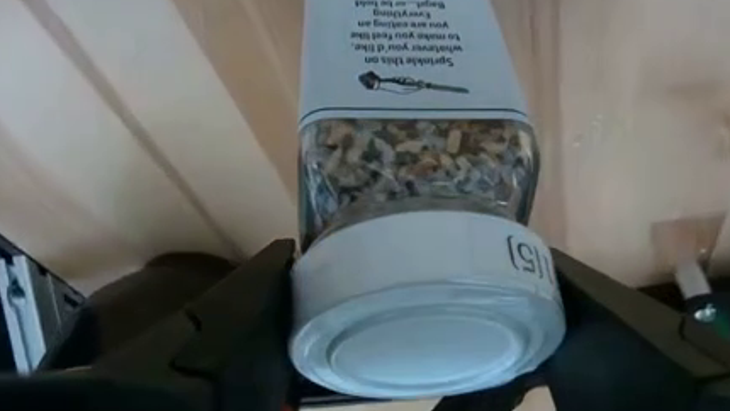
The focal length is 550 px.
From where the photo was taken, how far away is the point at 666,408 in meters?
0.066

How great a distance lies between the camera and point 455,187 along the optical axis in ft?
0.286

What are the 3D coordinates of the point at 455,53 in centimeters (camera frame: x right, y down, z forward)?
(1.7, -2.8, 10.1)

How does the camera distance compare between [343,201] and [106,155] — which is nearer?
[343,201]

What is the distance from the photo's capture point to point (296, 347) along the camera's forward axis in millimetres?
86

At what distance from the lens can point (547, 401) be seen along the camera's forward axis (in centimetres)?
41.0

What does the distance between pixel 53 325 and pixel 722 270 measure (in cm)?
34.1

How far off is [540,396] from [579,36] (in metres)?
0.306

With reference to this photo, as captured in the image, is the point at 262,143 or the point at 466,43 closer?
the point at 466,43

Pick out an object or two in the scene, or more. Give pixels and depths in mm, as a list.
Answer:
- white printed label (409, 50): 101 mm

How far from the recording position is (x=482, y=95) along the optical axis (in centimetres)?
9.5

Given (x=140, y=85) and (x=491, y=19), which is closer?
(x=491, y=19)

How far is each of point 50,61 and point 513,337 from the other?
17.1cm

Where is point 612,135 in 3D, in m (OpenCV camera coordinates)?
(0.090, -0.026, 0.198)

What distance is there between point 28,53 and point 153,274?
4.61 inches

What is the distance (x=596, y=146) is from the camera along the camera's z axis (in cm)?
20.3

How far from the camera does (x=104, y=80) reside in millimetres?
184

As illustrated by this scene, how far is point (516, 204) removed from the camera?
0.296 feet
